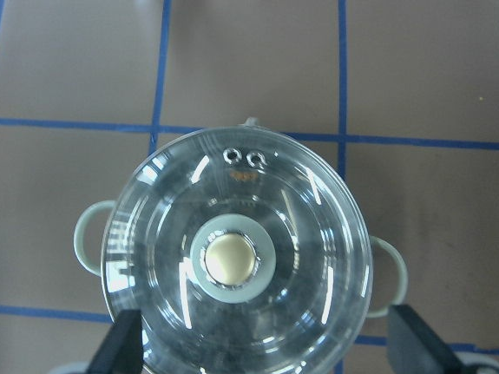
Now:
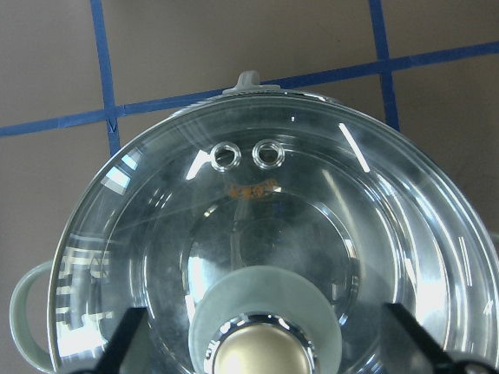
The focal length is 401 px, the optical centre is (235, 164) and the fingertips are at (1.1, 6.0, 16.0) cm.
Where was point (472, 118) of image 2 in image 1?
[392, 184]
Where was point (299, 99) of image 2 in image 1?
[281, 136]
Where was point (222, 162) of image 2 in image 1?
[230, 157]
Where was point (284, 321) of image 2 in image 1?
[247, 237]
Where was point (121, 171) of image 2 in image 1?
[166, 153]
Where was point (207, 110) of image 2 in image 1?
[226, 130]
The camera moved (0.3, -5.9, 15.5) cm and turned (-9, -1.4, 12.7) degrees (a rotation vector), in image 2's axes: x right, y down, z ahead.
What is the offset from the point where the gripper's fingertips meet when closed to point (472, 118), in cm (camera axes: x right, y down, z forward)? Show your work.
Match in image 1: (392, 184)
Lens distortion: small
With the camera's turn undone = (392, 184) rotated by (9, 1.4, -12.7) degrees = (399, 84)
Shift in x = 399 - 472 = -73 px
Pixels from centre = 399 - 235 = 164 px
Depth = (focal length × move right - pixels from centre × move ahead) / shift = (401 × 0.3 - 164 × 15.5) / (-73) = (120.3 - 2542) / (-73) = -2421.7 / (-73) = 33.2 cm
Right of the camera = (x - centre x) × depth / focal length = (472 - 235) × 33.2 / 401 = 19.6 cm
Down from the camera = (y - centre y) × depth / focal length = (118 - 164) × 33.2 / 401 = -3.8 cm
From the fingertips = (right, down, depth) - fingertips = (19.6, -3.8, 33.2) - (1.1, 6.0, 16.0) = (18.5, -9.8, 17.2) cm
Between the fingers? no
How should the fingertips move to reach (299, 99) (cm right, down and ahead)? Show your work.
Match in image 1: (281, 136)
Lens distortion: small
With the camera's turn undone = (281, 136) rotated by (9, 1.4, -12.7) degrees = (278, 61)
Shift in y = 61 - 99 = -38 px
Pixels from centre = 61 - 164 = -103 px
Depth = (focal length × move down - pixels from centre × move ahead) / shift = (401 × (-5.9) - (-103) × 15.5) / (-38) = (-2365.9 - (-1596.5)) / (-38) = -769.4 / (-38) = 20.2 cm
Right of the camera = (x - centre x) × depth / focal length = (299 - 235) × 20.2 / 401 = 3.2 cm
Down from the camera = (y - centre y) × depth / focal length = (99 - 164) × 20.2 / 401 = -3.3 cm
From the fingertips = (right, down, depth) - fingertips = (3.2, -3.3, 20.2) - (1.1, 6.0, 16.0) = (2.1, -9.3, 4.2) cm
Between the fingers? no
